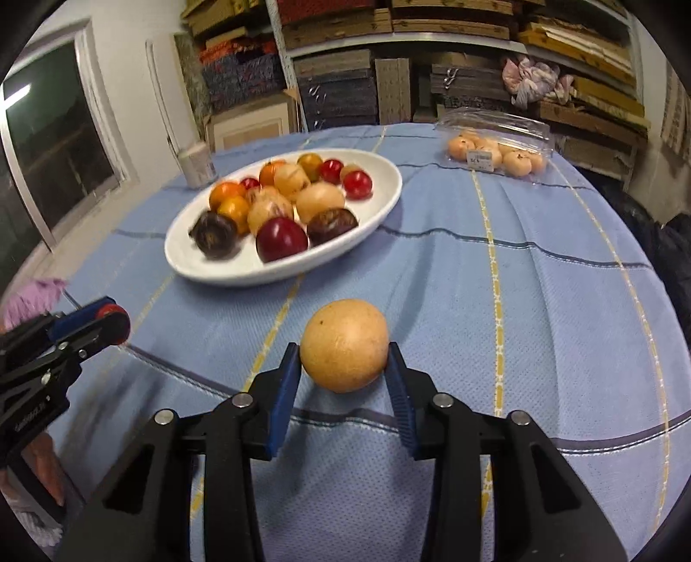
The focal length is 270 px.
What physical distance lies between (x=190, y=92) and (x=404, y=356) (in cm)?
182.0

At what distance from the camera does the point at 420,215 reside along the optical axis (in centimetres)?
24.7

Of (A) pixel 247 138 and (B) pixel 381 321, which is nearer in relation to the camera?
(B) pixel 381 321

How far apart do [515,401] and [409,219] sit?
0.606 ft

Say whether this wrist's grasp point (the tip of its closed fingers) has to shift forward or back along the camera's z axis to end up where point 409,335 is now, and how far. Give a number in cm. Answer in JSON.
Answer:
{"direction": "forward", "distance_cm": 3.0}

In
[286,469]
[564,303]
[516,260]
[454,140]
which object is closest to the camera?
[286,469]

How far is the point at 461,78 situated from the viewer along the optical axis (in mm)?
834

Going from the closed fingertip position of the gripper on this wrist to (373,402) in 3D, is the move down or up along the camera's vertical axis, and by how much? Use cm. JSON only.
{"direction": "down", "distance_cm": 2.7}

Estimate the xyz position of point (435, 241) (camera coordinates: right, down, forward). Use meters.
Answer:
(0.081, -0.037, 0.216)

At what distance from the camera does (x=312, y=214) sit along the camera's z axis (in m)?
0.236

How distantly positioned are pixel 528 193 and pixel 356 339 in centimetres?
30.1

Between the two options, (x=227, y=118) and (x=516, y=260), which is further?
(x=227, y=118)

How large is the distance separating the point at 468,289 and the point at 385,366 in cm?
10.1

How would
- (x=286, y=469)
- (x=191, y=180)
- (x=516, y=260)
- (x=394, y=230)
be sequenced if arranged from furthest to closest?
1. (x=191, y=180)
2. (x=394, y=230)
3. (x=516, y=260)
4. (x=286, y=469)

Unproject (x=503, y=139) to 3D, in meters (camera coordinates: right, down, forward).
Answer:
(0.234, -0.208, 0.287)

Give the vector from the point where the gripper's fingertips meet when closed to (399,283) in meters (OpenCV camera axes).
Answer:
(0.041, -0.037, 0.062)

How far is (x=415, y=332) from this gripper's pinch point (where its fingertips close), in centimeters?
5.5

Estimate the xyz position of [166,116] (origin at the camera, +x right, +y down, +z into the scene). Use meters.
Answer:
(-1.001, -0.960, 1.039)

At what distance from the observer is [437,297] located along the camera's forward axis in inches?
6.89

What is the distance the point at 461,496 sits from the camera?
0.040m

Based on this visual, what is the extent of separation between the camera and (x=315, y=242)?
0.208 meters

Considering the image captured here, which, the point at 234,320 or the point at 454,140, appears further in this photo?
the point at 454,140

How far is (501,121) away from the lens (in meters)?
0.277

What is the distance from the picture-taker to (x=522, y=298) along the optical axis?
6.30 inches

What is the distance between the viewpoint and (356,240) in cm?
19.1

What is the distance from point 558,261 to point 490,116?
269mm

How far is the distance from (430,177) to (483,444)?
31.2cm
